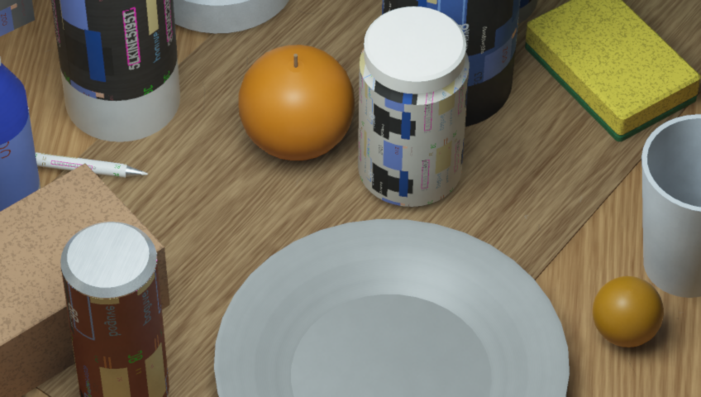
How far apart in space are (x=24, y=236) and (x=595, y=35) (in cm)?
41.0

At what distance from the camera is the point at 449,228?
1415 millimetres

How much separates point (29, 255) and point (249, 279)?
135mm

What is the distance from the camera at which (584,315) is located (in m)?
1.40

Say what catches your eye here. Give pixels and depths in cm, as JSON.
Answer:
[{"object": "ball", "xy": [627, 311], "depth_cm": 135.7}, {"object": "jar", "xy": [412, 106], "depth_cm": 137.2}]

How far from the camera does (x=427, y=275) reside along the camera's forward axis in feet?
4.62

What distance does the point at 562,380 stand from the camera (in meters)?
1.34

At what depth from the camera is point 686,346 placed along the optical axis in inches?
54.66

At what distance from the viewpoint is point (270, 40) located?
154.3cm

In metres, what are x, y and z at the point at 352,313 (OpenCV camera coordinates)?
(0.001, 0.070, 1.395)

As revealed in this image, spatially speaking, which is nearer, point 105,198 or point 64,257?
point 64,257

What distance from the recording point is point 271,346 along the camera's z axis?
1373 millimetres

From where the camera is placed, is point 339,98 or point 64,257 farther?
point 339,98

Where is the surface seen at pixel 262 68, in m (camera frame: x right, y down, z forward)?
(-0.056, -0.082, 1.442)

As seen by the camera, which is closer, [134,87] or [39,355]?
[39,355]

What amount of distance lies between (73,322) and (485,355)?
0.26m

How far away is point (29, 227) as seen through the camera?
136.5 cm

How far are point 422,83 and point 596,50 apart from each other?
19.0 cm
